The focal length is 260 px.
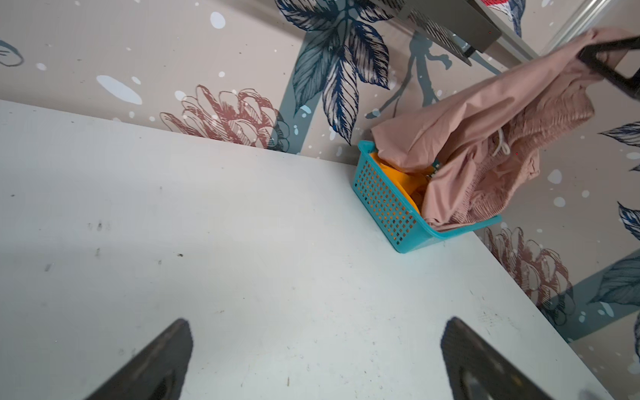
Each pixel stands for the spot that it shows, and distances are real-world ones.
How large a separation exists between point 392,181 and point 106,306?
18.09 inches

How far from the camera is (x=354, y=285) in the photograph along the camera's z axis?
1.419ft

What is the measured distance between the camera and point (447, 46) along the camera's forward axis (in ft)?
1.298

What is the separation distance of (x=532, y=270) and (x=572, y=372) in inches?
9.14

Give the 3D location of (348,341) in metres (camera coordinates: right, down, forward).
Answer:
(0.038, 0.179, 0.362)

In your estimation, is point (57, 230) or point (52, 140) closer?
point (57, 230)

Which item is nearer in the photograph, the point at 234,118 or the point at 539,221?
the point at 234,118

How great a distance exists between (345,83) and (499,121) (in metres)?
0.308

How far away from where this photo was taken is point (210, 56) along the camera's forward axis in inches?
17.09

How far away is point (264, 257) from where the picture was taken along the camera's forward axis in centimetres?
38.9

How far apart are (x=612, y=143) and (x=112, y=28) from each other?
1003 mm

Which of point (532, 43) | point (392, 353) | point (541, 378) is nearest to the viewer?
point (392, 353)

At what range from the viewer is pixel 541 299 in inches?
27.33

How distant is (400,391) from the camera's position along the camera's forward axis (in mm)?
350

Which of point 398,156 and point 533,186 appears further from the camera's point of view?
point 533,186

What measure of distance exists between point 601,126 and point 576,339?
47.1 centimetres

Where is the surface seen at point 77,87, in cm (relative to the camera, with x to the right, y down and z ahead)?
(-38.9, -16.9, 39.3)

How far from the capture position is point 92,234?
300mm

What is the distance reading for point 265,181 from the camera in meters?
0.504

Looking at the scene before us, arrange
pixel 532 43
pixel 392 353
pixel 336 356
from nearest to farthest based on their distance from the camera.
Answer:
pixel 336 356
pixel 392 353
pixel 532 43

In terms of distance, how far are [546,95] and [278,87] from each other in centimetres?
44.3

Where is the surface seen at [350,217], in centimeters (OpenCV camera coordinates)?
(6.6, 3.3, 55.5)

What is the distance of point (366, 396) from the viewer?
32.6 cm
